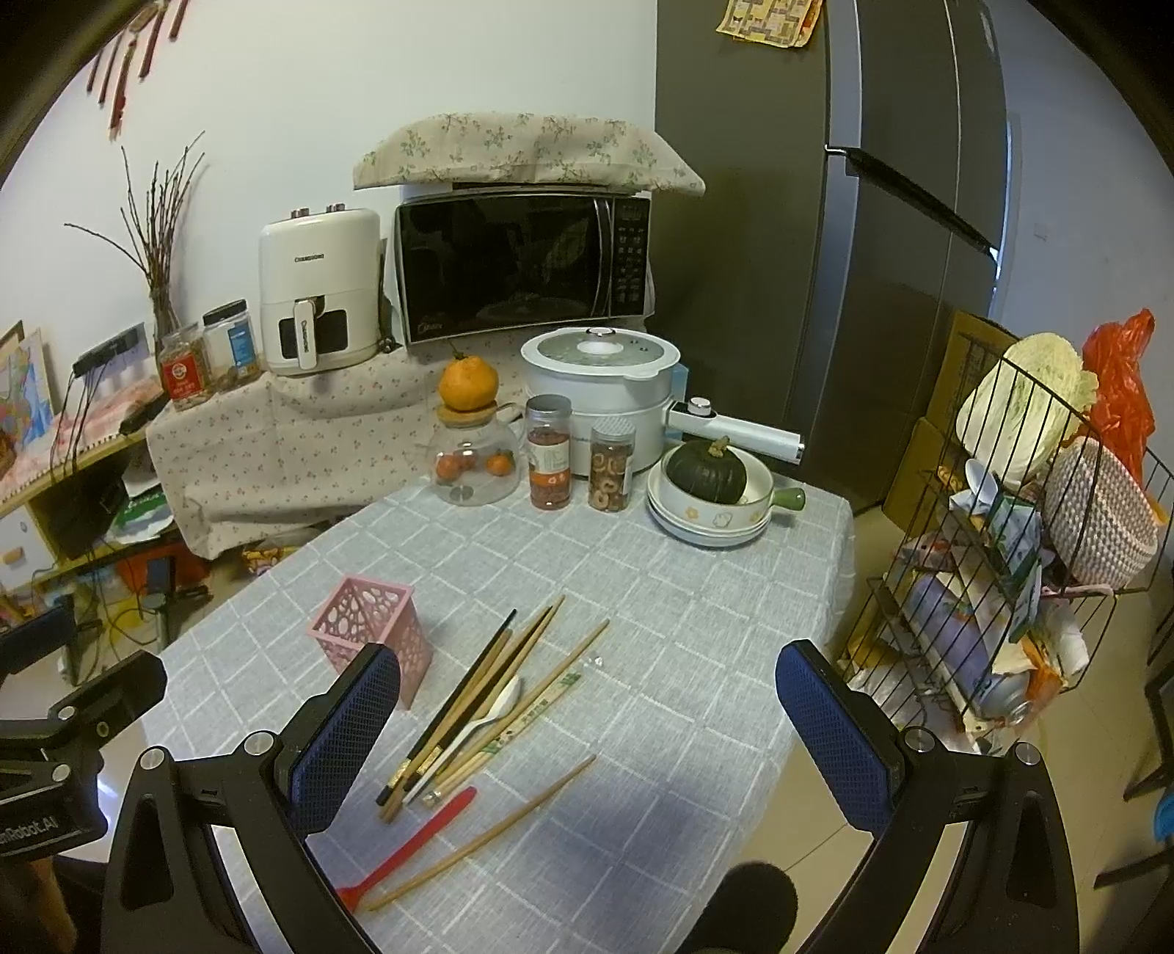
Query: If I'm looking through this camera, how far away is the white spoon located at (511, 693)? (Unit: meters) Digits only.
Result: 0.388
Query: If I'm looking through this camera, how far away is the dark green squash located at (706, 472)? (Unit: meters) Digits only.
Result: 0.523
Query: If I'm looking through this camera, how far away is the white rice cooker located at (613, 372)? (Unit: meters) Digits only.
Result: 0.557
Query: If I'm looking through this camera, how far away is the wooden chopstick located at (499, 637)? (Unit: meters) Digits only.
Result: 0.442
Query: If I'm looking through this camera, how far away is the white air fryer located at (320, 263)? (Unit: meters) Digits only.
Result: 0.558
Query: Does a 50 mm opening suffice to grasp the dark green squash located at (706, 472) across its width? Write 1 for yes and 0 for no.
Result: 0
